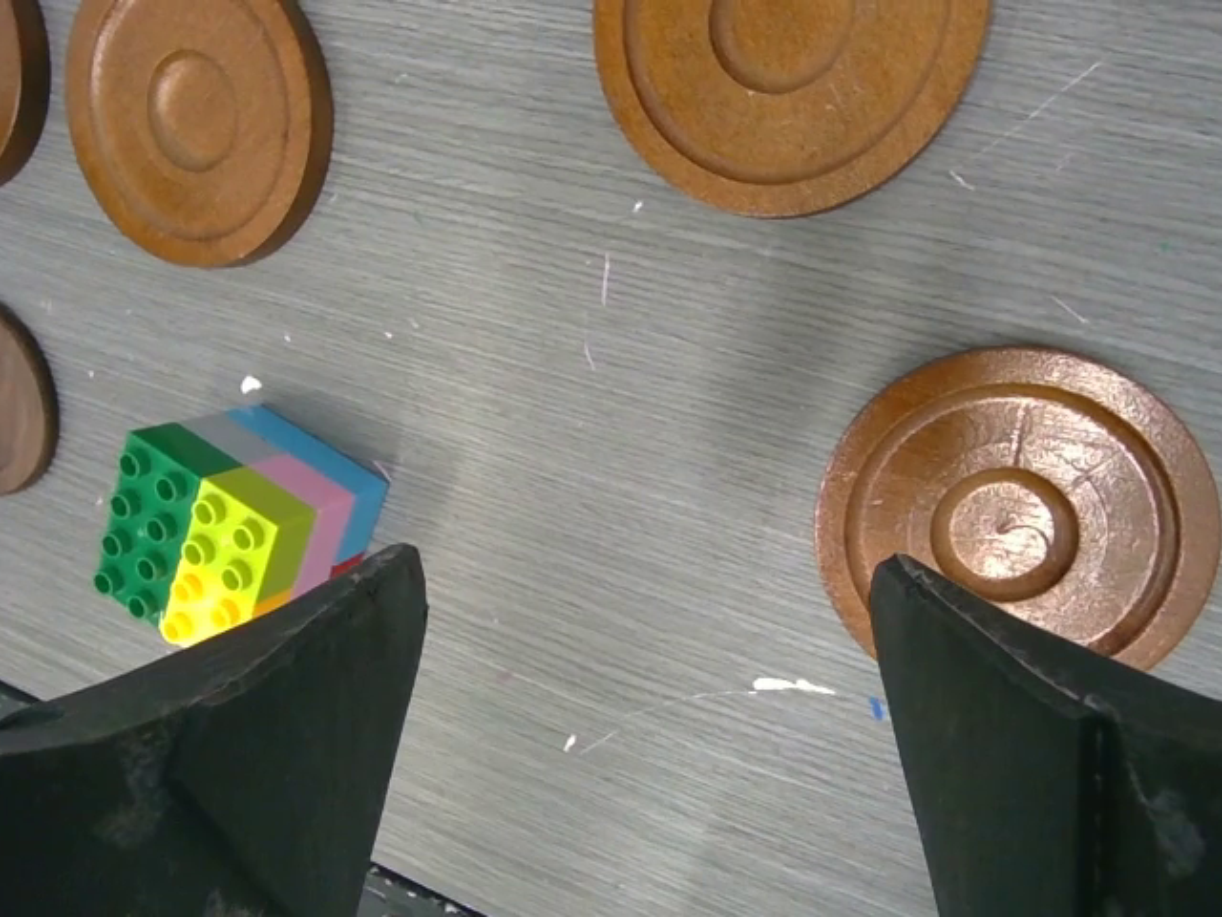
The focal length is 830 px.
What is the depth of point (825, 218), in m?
0.244
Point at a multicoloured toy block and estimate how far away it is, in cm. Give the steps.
Location: (233, 512)
Edges: (163, 637), (288, 423)
Size in pixels = sqrt((288 - 163)**2 + (637 - 423)**2) = 248 px
True size ~ 8.5 cm
Distance from the camera = focal length * true size / size in pixels = 830 * 8.5 / 248 = 28.4 cm
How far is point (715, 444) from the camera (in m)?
0.269
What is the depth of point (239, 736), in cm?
8.4
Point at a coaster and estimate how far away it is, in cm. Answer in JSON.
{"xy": [1022, 501], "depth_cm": 23.9}
